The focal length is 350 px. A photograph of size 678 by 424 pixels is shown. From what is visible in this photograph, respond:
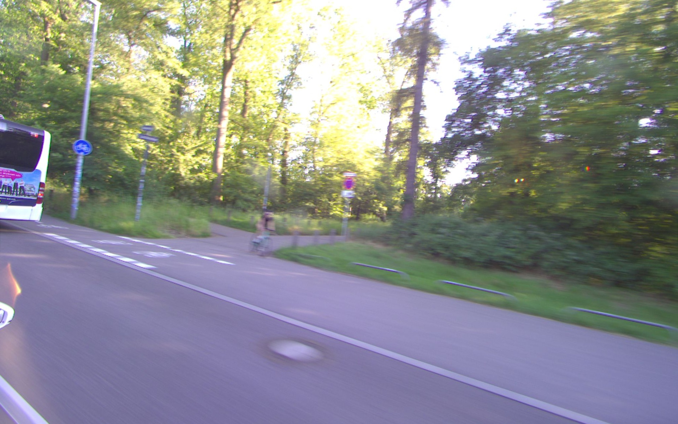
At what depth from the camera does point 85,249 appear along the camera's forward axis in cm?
890

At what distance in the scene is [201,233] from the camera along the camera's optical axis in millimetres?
14868

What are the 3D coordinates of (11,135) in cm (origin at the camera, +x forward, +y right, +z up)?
(848, -800, 200)

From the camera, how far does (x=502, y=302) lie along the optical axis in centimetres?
844

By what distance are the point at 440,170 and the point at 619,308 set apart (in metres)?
13.5

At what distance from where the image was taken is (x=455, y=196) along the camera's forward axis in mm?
22226

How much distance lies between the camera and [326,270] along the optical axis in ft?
35.6

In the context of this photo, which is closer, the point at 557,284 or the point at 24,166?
the point at 24,166

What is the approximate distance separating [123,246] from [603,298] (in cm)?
1434

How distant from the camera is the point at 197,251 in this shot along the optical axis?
444 inches

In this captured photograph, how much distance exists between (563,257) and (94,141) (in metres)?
20.1

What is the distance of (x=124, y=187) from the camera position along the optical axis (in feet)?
52.4

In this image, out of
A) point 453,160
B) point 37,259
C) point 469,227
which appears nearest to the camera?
point 37,259

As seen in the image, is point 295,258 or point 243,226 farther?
point 243,226

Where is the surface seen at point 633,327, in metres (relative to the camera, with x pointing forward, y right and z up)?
(7.50, 6.30, -2.20)

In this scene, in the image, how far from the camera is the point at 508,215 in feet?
50.4

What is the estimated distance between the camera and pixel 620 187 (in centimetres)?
1130

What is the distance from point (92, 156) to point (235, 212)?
8.25 meters

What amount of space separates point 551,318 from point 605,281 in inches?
207

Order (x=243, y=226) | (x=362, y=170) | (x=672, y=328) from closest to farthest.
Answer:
(x=672, y=328) → (x=243, y=226) → (x=362, y=170)

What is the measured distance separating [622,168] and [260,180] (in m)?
23.2

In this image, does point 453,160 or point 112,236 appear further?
point 453,160

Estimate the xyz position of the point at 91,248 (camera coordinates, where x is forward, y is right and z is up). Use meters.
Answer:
(9.20, -6.57, -0.68)
